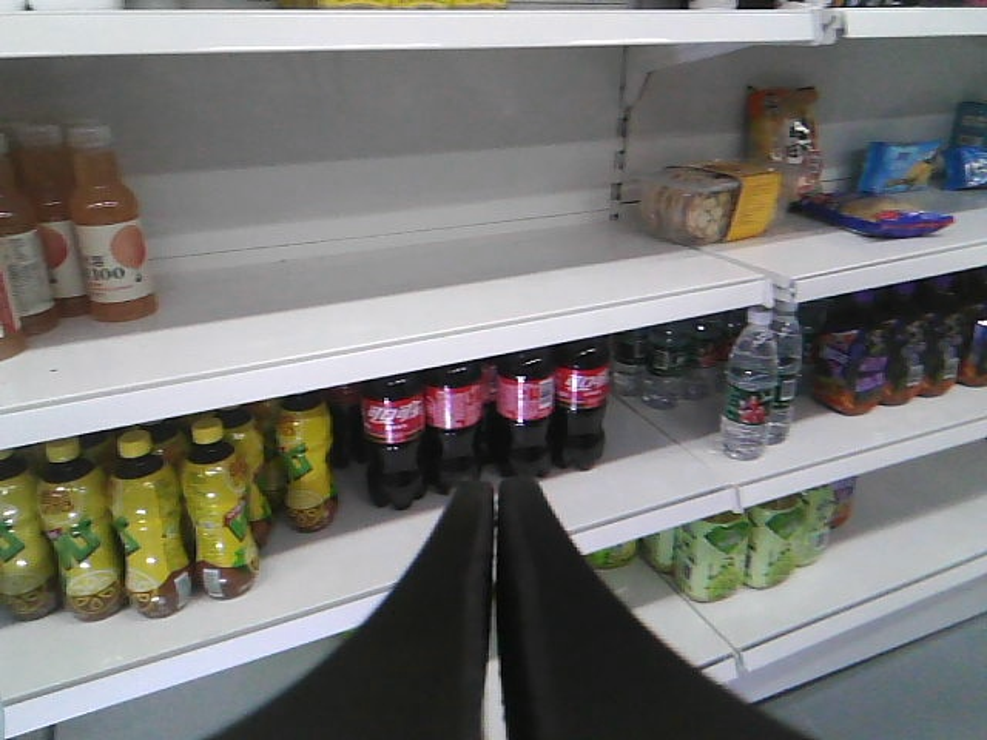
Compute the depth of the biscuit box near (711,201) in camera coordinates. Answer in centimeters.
Around 101.3 centimeters.
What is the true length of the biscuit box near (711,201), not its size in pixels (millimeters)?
Around 185 millimeters.
